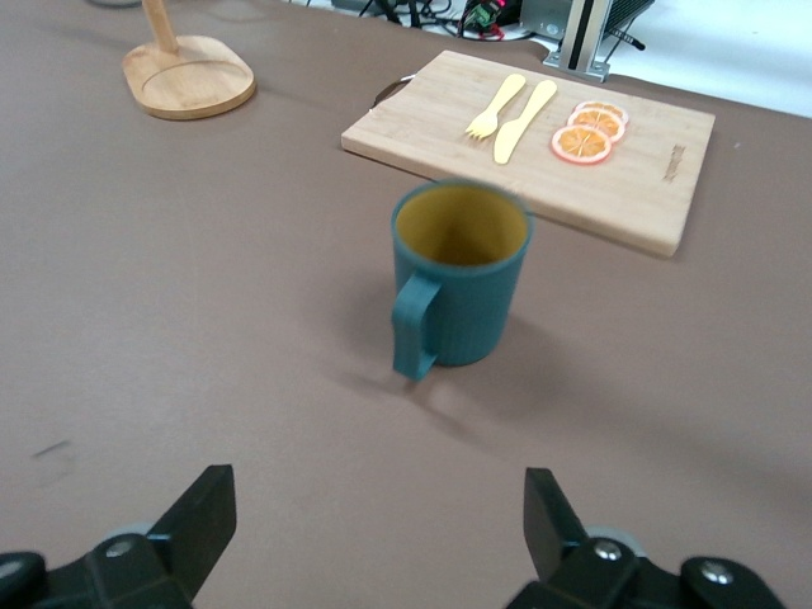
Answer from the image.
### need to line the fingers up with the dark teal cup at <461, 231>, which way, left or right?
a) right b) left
a

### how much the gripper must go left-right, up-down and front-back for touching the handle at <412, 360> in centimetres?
Right 1.2cm, then up 1.7cm, then forward 14.8cm.

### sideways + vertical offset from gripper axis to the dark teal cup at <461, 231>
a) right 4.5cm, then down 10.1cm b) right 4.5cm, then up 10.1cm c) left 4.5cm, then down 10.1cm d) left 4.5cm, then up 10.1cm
b

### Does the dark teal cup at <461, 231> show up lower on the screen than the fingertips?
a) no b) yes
a

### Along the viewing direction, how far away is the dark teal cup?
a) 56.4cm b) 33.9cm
b

